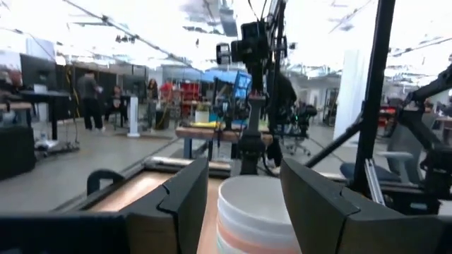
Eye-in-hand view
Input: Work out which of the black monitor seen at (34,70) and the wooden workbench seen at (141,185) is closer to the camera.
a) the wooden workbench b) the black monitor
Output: a
